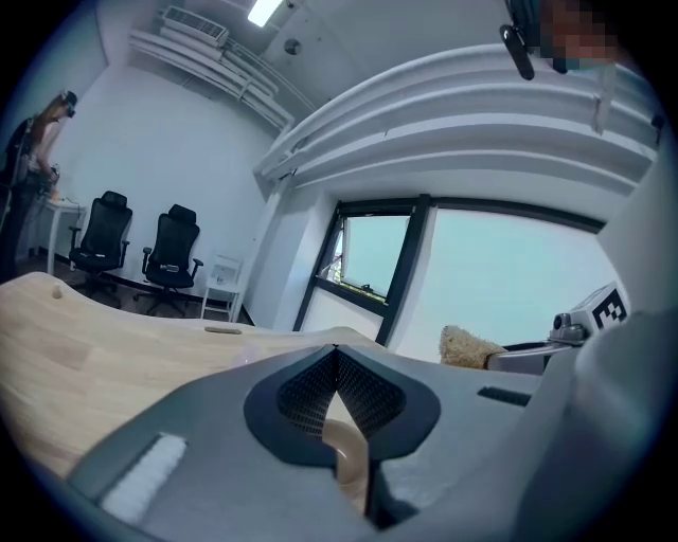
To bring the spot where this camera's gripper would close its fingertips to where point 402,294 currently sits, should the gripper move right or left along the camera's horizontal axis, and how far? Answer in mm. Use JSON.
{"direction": "right", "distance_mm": 430}

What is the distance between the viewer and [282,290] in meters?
1.548

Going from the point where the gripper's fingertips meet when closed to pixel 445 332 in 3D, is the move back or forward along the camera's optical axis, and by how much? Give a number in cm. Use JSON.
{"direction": "forward", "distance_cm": 6.1}

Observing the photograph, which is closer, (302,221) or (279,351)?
(279,351)

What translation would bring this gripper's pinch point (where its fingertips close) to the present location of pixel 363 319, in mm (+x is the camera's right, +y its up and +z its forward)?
(213, -365, 1127)

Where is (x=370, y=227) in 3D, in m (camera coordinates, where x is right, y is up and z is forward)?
(0.345, 0.410, 1.579)

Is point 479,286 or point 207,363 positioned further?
point 479,286

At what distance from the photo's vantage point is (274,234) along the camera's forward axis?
205.4cm

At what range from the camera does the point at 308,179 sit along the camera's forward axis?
1.847m

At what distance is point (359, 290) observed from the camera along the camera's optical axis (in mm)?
1575

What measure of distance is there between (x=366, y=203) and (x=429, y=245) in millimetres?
752

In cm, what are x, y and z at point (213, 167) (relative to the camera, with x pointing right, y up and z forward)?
(-159.7, 129.8, 157.2)

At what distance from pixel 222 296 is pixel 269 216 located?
129.5 cm

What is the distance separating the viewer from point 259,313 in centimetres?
178.6

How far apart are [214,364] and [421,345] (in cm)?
109.4

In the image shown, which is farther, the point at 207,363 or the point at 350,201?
the point at 350,201

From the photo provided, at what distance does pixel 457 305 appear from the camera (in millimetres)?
843

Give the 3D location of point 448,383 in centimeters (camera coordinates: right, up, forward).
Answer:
(4.2, -4.4, 4.5)

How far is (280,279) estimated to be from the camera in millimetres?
1629

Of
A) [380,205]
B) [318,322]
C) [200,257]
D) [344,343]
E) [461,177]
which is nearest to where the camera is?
[344,343]

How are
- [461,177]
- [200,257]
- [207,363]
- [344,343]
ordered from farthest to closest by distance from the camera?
[200,257]
[461,177]
[344,343]
[207,363]

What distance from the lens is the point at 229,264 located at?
1950mm

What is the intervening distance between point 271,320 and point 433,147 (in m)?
2.026

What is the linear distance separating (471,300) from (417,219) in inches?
26.01

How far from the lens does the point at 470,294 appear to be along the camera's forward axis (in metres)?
0.801

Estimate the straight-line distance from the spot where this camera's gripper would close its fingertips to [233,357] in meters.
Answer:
0.390

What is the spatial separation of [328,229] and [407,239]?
903mm
